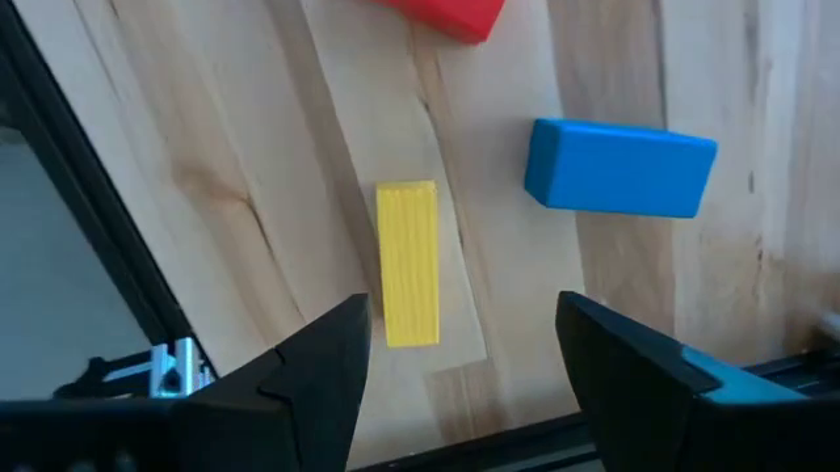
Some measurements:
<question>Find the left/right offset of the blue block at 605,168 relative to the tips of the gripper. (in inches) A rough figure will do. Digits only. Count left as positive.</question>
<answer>-2</answer>
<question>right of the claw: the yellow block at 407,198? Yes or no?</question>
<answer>no</answer>
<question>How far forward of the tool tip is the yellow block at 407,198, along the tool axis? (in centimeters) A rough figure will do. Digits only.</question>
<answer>7</answer>
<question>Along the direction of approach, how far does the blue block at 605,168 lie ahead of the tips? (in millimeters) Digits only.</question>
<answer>57</answer>
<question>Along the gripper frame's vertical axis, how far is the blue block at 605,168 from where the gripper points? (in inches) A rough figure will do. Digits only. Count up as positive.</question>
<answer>1</answer>
